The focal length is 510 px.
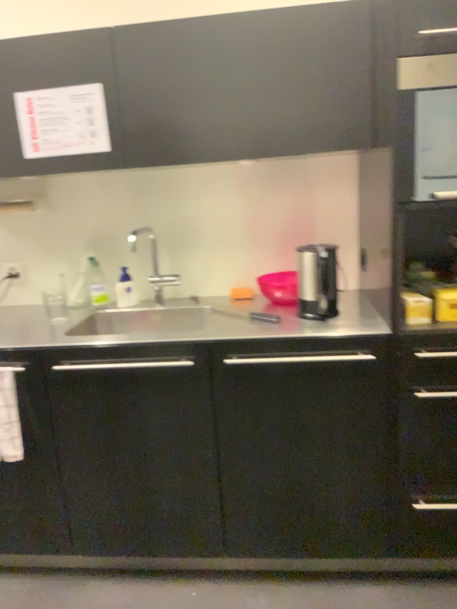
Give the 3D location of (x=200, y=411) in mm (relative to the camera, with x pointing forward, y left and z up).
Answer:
(1648, 89, -367)

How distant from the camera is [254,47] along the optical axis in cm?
162

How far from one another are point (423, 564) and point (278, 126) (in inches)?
58.8

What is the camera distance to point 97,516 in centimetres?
179

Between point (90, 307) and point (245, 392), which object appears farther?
point (90, 307)

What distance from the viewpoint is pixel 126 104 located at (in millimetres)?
1697

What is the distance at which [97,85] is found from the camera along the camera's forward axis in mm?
1690

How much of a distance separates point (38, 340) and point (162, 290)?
24.1 inches

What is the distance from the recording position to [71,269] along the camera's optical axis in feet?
7.27

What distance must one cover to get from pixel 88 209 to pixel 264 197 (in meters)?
0.74

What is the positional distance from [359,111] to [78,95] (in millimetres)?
922

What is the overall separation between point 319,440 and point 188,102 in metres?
1.17

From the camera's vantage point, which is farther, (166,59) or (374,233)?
(374,233)

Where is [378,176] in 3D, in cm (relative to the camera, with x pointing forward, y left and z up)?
(195, -58, 47)

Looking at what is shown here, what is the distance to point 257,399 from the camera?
1615mm

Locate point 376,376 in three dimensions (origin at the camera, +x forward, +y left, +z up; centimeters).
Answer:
(156, -45, -24)

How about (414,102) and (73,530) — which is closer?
(414,102)

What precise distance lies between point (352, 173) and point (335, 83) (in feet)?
1.56

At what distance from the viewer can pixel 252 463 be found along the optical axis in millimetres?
1675

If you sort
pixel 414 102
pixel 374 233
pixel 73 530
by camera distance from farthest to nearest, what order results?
pixel 374 233 > pixel 73 530 > pixel 414 102

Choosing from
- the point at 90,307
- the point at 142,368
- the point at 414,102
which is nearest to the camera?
the point at 414,102

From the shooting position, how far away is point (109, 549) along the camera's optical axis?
184 centimetres

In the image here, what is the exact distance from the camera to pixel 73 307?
2.22 meters
